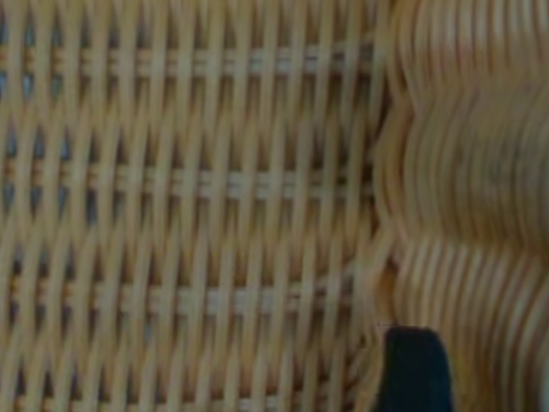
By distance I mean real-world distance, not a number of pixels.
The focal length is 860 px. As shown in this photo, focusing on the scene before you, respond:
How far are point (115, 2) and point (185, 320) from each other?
0.211ft

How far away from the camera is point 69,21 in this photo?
17.1 cm

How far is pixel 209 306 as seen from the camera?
6.75 inches

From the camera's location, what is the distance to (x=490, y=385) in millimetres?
114

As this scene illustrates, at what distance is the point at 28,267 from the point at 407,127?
0.079 metres

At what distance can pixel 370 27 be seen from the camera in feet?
0.541

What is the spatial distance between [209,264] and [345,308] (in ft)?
0.092

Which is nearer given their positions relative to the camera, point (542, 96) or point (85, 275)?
point (542, 96)

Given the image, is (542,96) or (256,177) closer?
(542,96)

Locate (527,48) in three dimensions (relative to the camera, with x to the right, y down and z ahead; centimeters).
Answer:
(3.4, -2.1, 11.4)

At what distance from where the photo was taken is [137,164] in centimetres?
17.1

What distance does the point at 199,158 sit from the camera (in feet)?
0.555

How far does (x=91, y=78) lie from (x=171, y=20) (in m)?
0.020

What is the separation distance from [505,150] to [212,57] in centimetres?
7.1

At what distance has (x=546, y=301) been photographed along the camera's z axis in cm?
10.1

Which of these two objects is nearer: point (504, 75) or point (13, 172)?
point (504, 75)

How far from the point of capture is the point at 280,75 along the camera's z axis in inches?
6.55

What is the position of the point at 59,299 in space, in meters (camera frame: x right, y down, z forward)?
(-0.042, 0.019, 0.174)

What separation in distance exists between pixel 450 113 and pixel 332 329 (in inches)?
2.08

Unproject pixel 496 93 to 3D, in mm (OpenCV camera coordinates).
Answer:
(32, -16, 122)

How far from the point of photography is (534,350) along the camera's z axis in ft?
0.333
